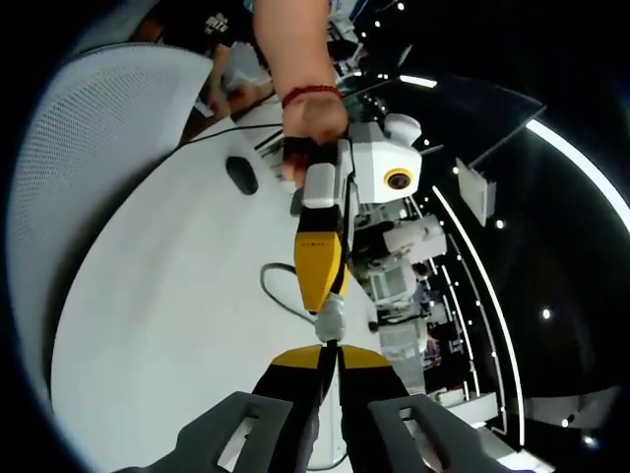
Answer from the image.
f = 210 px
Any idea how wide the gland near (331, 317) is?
~1.6 centimeters.
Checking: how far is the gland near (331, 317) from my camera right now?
~11.6 centimeters.
